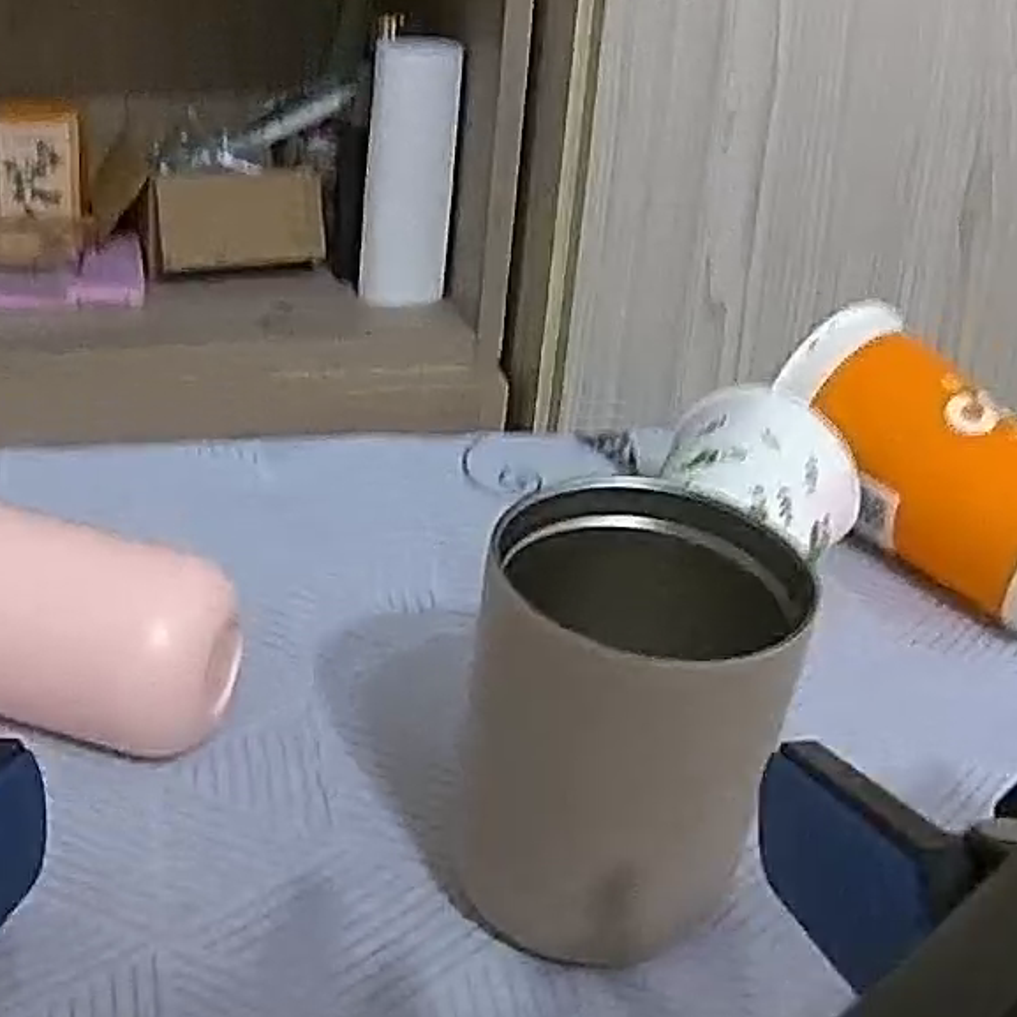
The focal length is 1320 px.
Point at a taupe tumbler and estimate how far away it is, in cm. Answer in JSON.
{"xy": [640, 616], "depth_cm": 31.2}
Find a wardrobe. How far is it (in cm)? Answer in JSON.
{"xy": [905, 20], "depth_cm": 72.9}
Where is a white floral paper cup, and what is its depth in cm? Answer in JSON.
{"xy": [758, 450], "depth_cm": 43.2}
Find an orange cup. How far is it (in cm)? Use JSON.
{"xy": [973, 497], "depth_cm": 43.7}
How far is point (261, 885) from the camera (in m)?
0.33
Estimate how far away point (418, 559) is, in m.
0.47
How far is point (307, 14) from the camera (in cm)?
98.7
